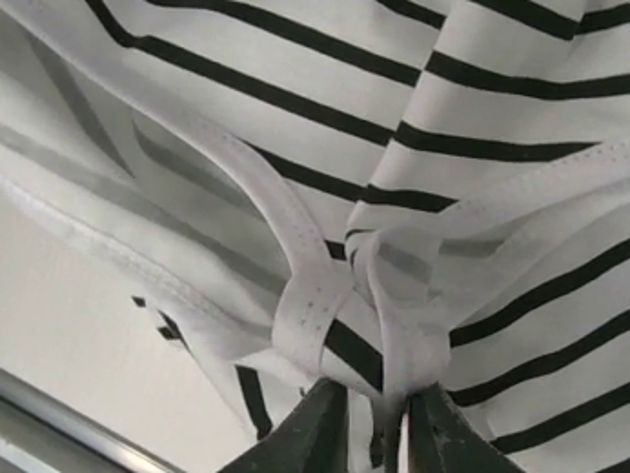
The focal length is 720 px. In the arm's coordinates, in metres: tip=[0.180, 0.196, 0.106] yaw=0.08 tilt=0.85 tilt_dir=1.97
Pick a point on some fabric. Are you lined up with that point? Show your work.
Fabric: pixel (587, 135)
Where the gripper would land, going straight down: (377, 382)
Error right in the picture ≈ 0.037 m
Error up in the picture ≈ 0.057 m
Picture right, in the arm's axes = (cos(yaw), sin(yaw)) = (cos(0.08), sin(0.08)) = (0.997, 0.080)
Picture up, in the arm's axes = (-sin(yaw), cos(yaw)) = (-0.080, 0.997)
Move = error right × picture right + error up × picture up = 0.037 × (0.997, 0.080) + 0.057 × (-0.080, 0.997) = (0.032, 0.060) m
Target = tip + move = (0.180, 0.196) + (0.032, 0.060) = (0.212, 0.256) m
Distance to move = √(0.032² + 0.060²) = 0.068 m
Lined up (within 0.02 m)? 0.068 ≥ 0.02, so no
